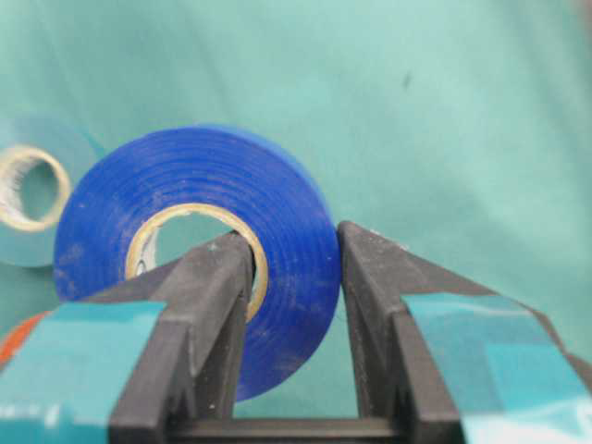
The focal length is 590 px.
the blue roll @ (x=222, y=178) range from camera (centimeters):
13.0
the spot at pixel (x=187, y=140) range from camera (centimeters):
12.8
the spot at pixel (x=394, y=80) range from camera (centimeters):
28.3
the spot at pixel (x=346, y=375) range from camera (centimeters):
28.5
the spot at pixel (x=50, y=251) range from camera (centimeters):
27.5
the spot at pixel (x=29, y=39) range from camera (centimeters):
29.3
